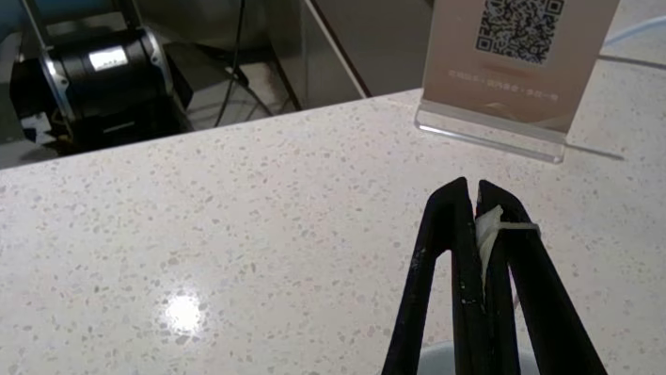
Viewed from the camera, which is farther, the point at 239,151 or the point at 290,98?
the point at 290,98

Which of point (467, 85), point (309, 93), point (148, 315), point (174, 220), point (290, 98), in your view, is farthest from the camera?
point (290, 98)

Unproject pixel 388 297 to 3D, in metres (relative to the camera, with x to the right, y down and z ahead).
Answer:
(0.030, 0.056, 0.310)

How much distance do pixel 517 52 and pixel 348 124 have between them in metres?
0.114

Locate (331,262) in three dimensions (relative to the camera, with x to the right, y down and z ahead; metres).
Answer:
(0.001, 0.040, 0.324)

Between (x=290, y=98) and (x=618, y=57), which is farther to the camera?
(x=290, y=98)

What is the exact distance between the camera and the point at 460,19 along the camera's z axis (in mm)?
354

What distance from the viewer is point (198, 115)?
1269mm

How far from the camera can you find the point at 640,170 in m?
0.372

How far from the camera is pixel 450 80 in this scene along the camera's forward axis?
382mm

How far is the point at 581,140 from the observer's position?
0.388m

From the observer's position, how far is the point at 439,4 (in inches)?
13.90

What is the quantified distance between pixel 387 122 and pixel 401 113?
1.4cm

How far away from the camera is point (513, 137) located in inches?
15.24

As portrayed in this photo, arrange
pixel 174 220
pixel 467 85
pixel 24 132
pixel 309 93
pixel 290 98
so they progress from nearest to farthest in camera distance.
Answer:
pixel 174 220 → pixel 467 85 → pixel 24 132 → pixel 309 93 → pixel 290 98

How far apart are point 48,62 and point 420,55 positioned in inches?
22.66

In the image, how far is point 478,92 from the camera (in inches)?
14.98

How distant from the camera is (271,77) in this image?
1685 mm

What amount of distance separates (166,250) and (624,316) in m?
0.243

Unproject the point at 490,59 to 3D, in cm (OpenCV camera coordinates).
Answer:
(9.6, -7.7, 36.4)

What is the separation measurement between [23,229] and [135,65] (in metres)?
0.748

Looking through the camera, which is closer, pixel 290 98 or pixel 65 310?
pixel 65 310

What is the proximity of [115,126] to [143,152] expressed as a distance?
0.803 m
